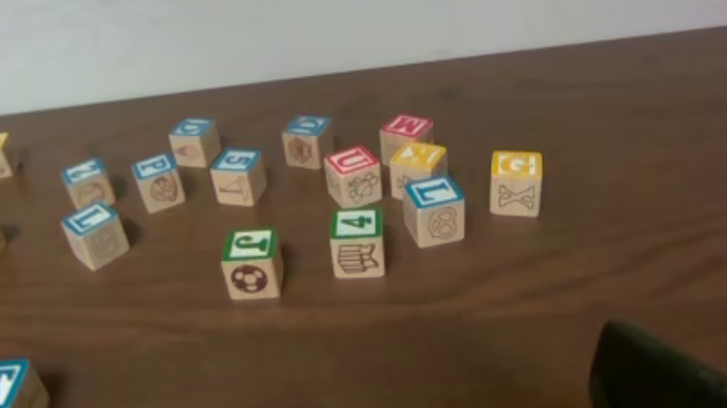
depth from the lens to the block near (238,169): 42.0 centimetres.
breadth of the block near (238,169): 3.8 centimetres.
